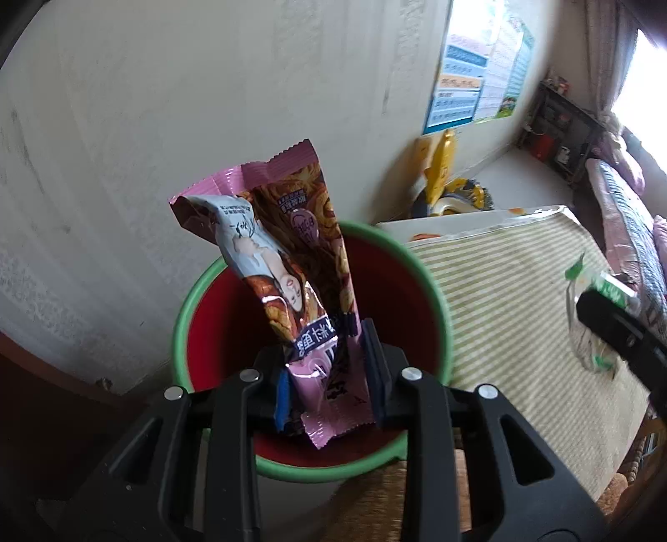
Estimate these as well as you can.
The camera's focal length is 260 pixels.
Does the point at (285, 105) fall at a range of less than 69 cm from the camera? Yes
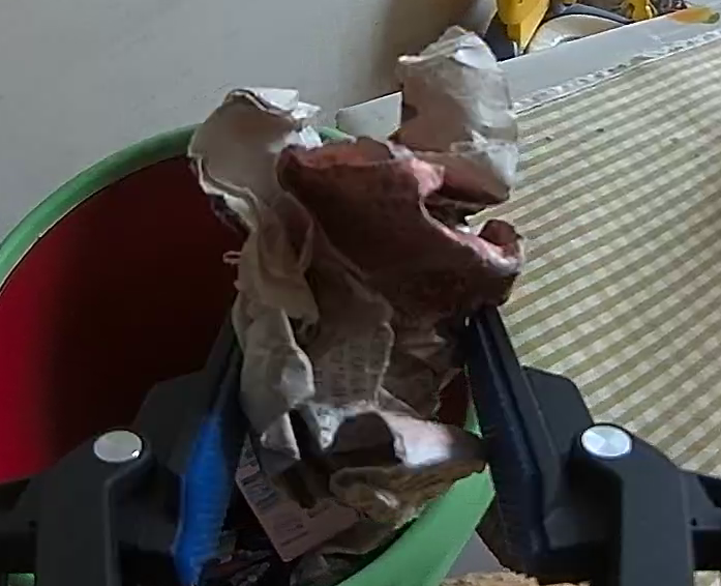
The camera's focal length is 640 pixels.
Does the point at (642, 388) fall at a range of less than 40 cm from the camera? Yes
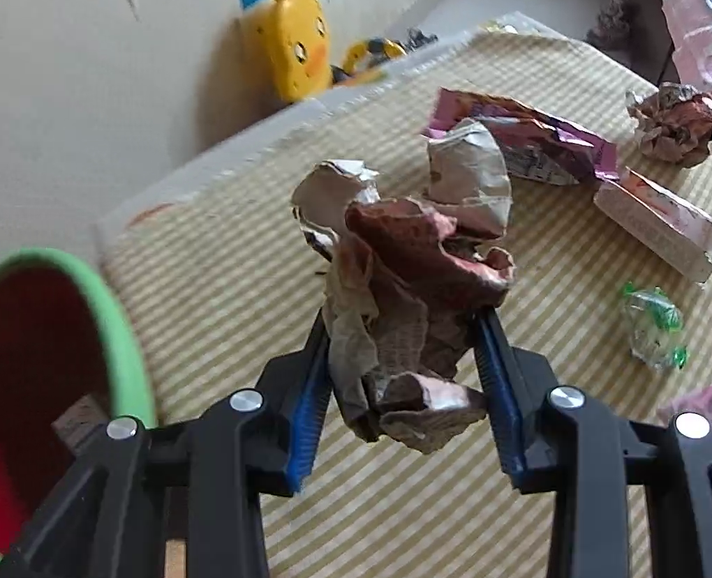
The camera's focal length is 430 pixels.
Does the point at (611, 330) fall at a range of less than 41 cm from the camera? Yes
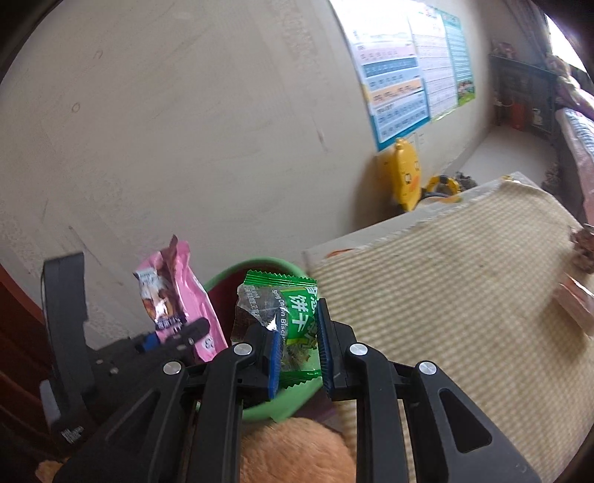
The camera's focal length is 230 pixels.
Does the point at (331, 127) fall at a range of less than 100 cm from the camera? Yes
